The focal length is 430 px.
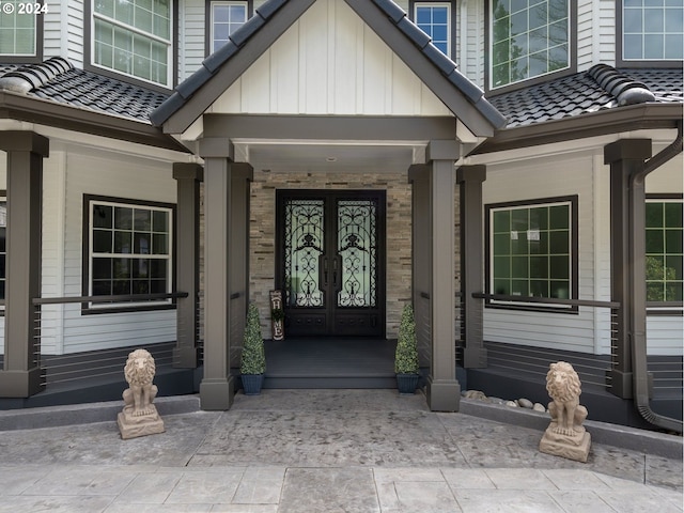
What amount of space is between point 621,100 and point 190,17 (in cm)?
637

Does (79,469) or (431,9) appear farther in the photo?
(431,9)

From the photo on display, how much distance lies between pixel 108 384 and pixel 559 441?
460 centimetres

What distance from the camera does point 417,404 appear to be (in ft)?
15.4

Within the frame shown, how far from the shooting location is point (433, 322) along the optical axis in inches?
179

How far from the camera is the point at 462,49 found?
7090 millimetres

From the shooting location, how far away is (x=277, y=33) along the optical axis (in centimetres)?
413

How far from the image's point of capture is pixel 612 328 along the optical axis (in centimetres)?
462

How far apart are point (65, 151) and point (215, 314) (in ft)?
10.8

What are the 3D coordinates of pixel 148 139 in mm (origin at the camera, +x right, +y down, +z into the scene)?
(-2151, -1298, 4758)

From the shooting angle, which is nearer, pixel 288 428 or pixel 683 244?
pixel 288 428

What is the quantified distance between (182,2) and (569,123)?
6197 mm

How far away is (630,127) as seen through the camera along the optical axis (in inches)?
162

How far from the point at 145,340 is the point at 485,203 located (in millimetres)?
5629

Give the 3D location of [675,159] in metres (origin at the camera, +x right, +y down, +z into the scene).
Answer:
(4.32, -1.25, 5.55)

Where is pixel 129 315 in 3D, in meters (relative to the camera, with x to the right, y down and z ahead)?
(-3.09, 0.86, 6.25)

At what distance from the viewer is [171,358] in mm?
5828

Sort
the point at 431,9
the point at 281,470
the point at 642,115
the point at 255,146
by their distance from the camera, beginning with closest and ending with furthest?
the point at 281,470 → the point at 642,115 → the point at 255,146 → the point at 431,9

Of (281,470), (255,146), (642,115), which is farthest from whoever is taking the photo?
(255,146)

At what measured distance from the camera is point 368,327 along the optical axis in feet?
24.3

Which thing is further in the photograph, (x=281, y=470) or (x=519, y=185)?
(x=519, y=185)

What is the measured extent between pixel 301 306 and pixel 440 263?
350 centimetres

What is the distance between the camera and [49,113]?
407 cm
